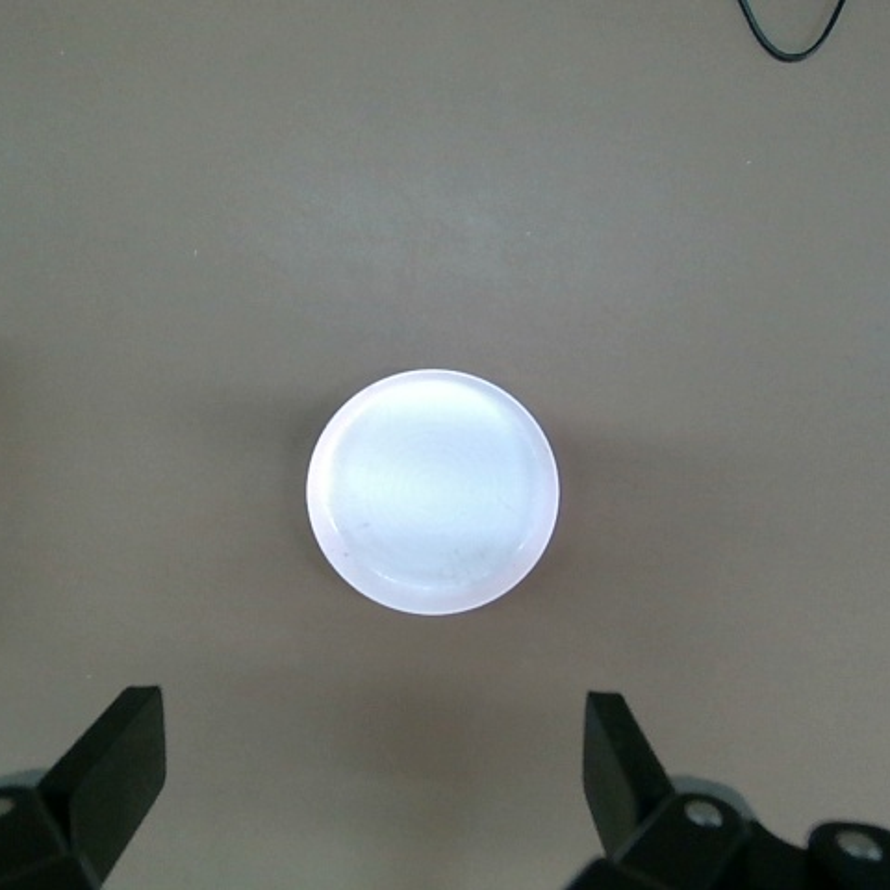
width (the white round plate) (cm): 18.6
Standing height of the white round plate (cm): 1.5
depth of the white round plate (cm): 54.1
